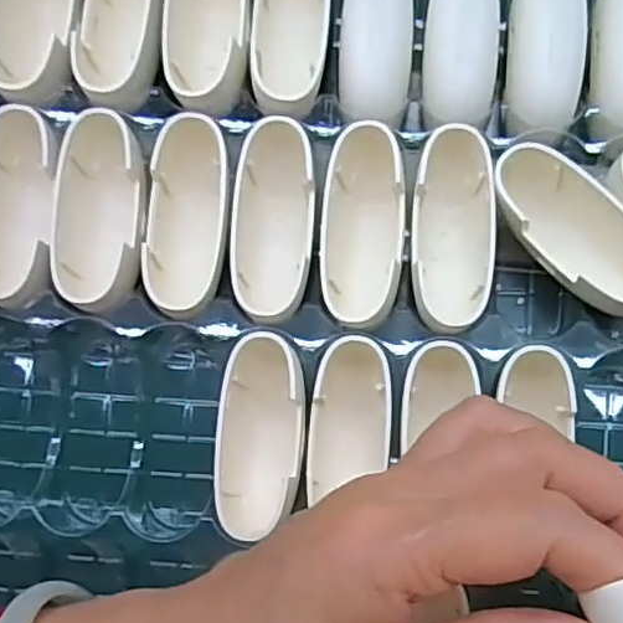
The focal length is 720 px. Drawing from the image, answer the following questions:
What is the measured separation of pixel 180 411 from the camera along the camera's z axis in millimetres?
274

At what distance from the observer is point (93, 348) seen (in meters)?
0.28

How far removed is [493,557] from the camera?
5.59 inches

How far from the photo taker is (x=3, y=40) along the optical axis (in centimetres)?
30.1

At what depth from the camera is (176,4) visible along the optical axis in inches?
11.87

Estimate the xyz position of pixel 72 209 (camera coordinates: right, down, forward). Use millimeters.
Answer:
(-84, -33, 276)

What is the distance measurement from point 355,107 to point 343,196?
0.31m

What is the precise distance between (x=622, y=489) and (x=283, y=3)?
0.746 feet

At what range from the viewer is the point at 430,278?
26.7cm

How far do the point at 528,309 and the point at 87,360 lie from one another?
165 millimetres

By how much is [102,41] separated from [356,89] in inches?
11.67

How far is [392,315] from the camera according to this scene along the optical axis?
0.25 meters

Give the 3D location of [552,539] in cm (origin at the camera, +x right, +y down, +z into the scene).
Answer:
(5.0, 4.7, 14.1)

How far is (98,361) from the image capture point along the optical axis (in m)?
0.28

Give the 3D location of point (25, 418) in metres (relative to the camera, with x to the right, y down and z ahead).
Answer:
(-0.107, 0.042, 0.278)

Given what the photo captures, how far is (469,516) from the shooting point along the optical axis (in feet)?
0.48
